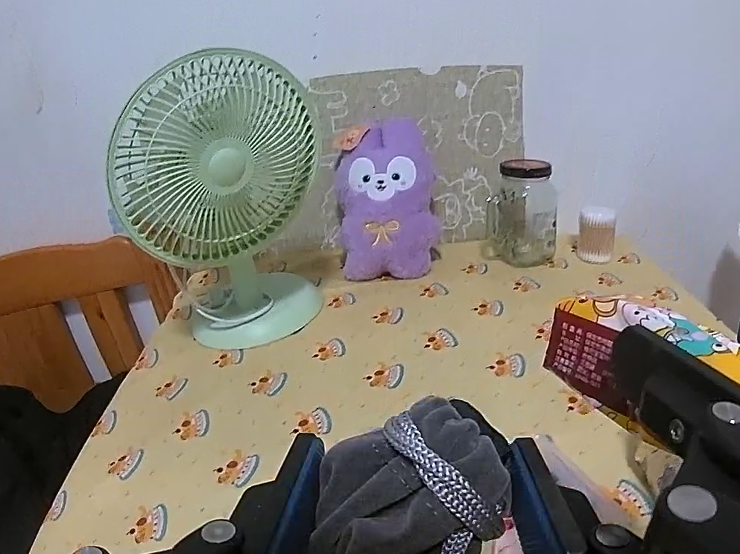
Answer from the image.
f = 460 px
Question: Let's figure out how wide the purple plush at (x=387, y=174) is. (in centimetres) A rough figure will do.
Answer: 13 centimetres.

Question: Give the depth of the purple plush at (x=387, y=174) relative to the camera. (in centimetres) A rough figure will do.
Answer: 59 centimetres.

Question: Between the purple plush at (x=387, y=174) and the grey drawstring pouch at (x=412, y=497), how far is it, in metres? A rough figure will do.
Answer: 0.54 metres.

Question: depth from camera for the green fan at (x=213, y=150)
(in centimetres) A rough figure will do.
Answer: 36 centimetres.

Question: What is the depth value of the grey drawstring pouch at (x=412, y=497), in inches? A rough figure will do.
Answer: 4 inches.

